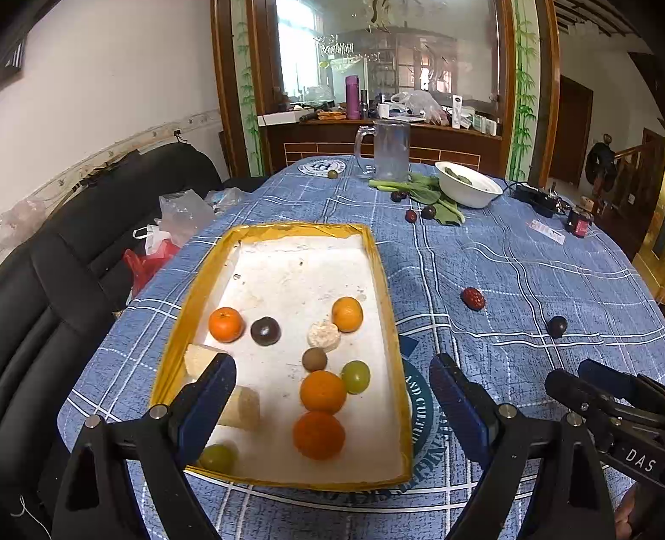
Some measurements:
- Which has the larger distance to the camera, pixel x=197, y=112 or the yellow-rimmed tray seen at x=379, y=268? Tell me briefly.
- Pixel x=197, y=112, by depth.
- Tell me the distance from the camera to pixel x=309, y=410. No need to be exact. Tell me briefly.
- Approximately 171 mm.
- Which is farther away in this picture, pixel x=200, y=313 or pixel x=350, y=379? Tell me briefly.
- Looks like pixel x=200, y=313.
